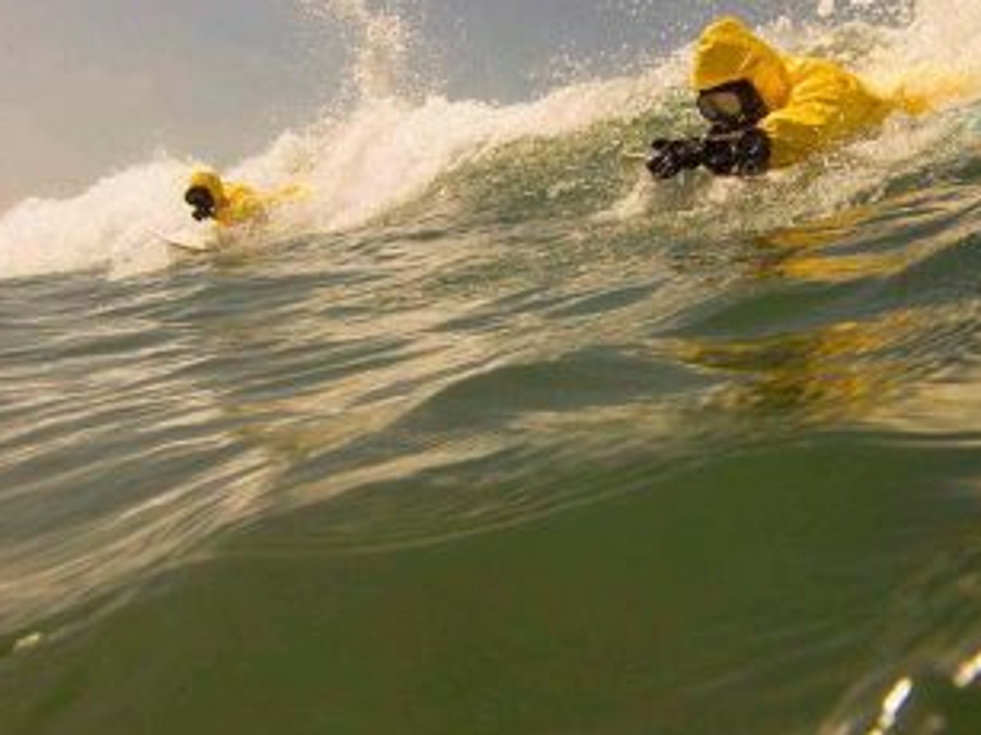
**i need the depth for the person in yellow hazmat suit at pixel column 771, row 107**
3.466 m.

